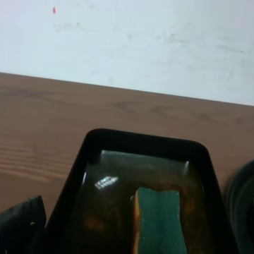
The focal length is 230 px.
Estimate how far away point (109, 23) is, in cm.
52.7
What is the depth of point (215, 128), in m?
0.50
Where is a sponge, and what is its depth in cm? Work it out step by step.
Pixel: (159, 222)
Edge pixels: (140, 220), (179, 220)
Size in the image = 179 − 140 = 39 px
Physical size ≈ 4.3 cm
Distance = focal length × physical size / size in the image = 230 × 4.3 / 39 = 25.4 cm
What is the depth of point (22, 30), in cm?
53.4
